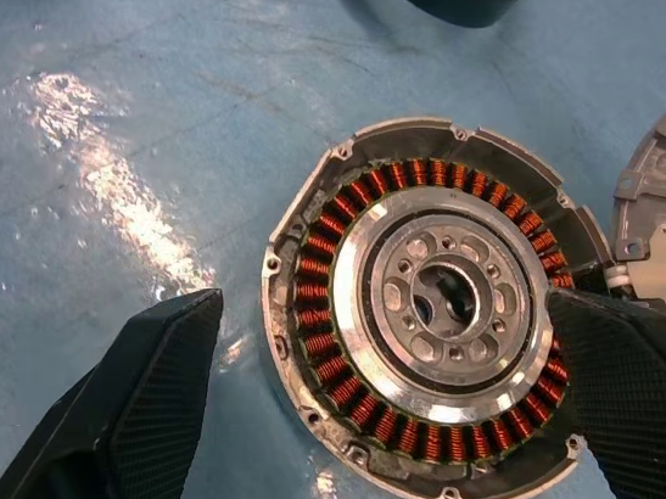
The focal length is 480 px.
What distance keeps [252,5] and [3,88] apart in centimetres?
8.2

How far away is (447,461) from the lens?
0.11 meters

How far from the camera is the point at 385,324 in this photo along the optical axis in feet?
0.38

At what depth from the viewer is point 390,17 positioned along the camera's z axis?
179 millimetres

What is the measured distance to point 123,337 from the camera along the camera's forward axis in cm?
7.5

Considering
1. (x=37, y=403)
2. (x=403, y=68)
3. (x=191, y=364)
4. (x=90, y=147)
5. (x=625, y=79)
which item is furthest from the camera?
(x=625, y=79)

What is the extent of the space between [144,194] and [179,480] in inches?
3.29

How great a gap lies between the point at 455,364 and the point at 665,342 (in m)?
0.05

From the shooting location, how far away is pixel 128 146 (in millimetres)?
138

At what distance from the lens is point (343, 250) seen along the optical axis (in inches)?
4.70

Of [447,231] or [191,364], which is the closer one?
[191,364]

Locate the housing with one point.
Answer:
(429,324)

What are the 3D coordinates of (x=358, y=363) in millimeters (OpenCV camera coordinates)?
(6, 26, 112)

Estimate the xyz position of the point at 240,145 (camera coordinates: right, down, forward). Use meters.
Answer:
(-0.028, -0.032, 0.148)

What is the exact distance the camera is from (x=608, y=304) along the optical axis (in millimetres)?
84

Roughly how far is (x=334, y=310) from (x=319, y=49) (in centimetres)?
9.9

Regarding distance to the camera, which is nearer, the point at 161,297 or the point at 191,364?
the point at 191,364

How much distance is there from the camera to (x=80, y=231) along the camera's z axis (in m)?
0.13
